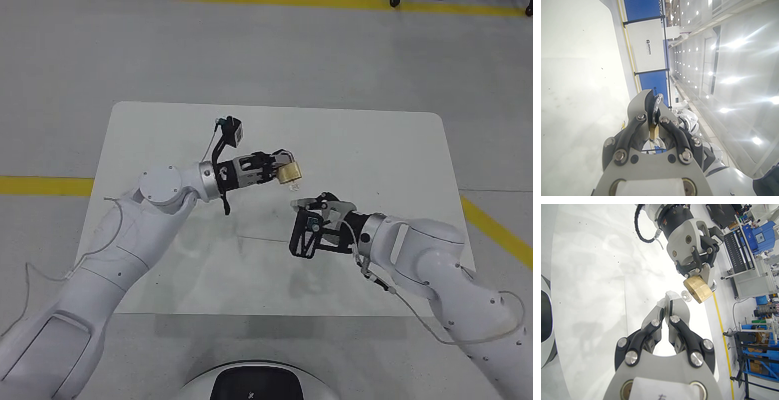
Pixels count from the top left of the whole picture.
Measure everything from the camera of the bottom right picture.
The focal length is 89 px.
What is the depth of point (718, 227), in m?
3.449
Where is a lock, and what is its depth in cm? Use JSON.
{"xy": [698, 289], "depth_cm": 14.5}
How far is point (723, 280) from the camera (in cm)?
243.7
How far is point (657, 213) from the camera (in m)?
0.159
